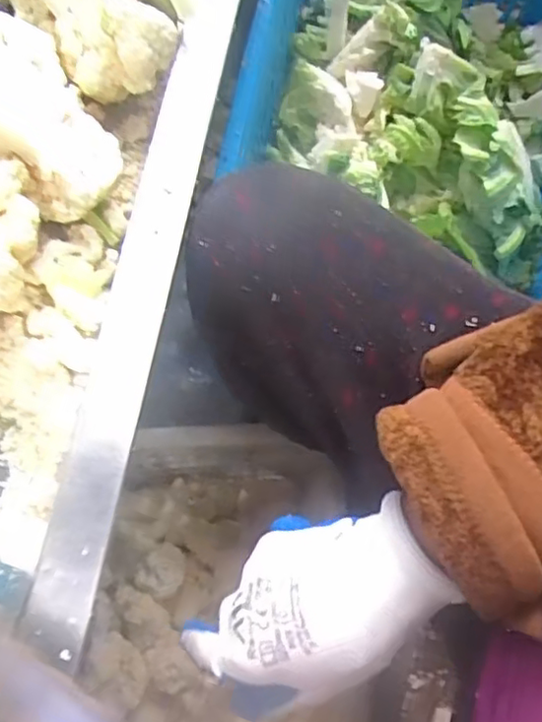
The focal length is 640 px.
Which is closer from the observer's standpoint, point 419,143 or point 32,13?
point 32,13

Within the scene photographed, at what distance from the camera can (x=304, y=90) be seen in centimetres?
69.7

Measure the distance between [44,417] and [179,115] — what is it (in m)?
0.203

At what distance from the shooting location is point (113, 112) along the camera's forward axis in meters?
0.444

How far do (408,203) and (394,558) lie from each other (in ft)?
1.612

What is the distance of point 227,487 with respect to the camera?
2.032 feet

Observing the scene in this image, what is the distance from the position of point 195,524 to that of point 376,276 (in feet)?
1.058

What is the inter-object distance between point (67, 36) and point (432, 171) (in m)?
0.420

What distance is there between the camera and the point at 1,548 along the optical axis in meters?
0.360

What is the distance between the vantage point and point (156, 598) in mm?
545

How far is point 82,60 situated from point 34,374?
8.41 inches

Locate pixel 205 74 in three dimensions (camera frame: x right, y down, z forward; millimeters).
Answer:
(-42, -185, 403)

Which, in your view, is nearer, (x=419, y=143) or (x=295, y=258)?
(x=295, y=258)

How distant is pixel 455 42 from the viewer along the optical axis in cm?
72.5

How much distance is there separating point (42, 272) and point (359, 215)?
19.6 cm

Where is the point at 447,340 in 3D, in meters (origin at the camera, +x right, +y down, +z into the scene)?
(0.096, -0.012, 0.353)

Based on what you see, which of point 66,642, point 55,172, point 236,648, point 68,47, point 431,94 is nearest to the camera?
point 66,642

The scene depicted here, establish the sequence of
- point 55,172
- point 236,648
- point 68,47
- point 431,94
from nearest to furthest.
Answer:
point 236,648, point 55,172, point 68,47, point 431,94

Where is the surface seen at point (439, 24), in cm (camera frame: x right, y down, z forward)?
(19.1, -38.4, 72.2)

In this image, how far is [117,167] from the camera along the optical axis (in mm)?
385

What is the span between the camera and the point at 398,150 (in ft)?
2.189

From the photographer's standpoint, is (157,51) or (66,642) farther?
(157,51)

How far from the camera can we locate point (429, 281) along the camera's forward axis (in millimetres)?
361
